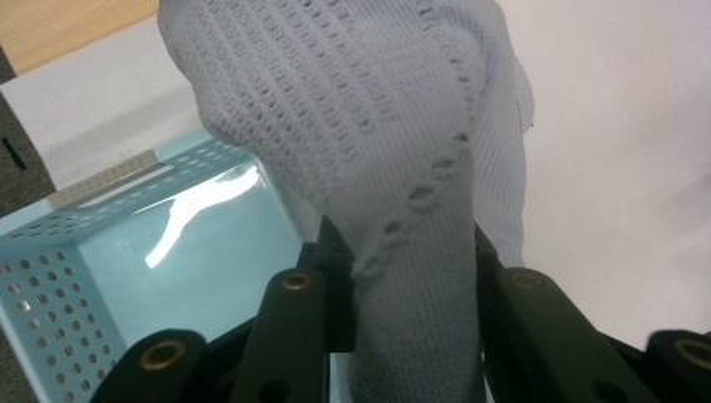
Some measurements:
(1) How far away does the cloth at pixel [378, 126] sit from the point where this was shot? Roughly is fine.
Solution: 7 cm.
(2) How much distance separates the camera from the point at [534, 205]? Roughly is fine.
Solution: 35 cm.
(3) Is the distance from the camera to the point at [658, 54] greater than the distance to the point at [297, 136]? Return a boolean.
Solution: True
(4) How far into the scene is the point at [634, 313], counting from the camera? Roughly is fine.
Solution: 36 cm.
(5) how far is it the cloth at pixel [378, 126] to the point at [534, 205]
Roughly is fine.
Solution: 32 cm.
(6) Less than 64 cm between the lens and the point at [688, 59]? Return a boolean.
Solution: True
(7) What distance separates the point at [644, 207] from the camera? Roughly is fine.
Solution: 35 cm.
